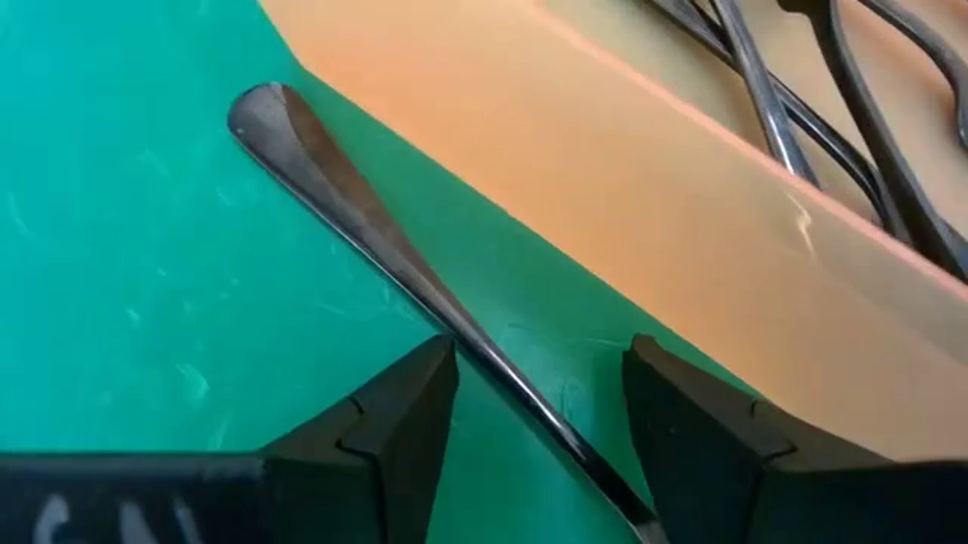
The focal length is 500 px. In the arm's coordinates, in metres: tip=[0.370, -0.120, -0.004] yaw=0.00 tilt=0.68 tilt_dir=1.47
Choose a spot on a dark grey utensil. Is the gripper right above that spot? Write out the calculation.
Dark grey utensil: pixel (392, 265)
Spot straight below the gripper: (533, 360)
Offset right in the picture ≈ -0.033 m
Offset up in the picture ≈ 0.021 m
Picture right, in the arm's axes = (cos(yaw), sin(yaw)) = (cos(0.00), sin(0.00)) = (1.000, 0.000)
Picture up, in the arm's axes = (-sin(yaw), cos(yaw)) = (0.000, 1.000)
Move = offset right * picture right + offset up * picture up = -0.033 * (1.000, 0.000) + 0.021 * (0.000, 1.000) = (-0.033, 0.021) m
Target = tip + move = (0.370, -0.120) + (-0.033, 0.021) = (0.337, -0.099) m
Length of the move = sqrt((-0.033)^2 + 0.021^2) = 0.039 m
Lined up (within 0.02 m)? 0.039 >= 0.02, so no
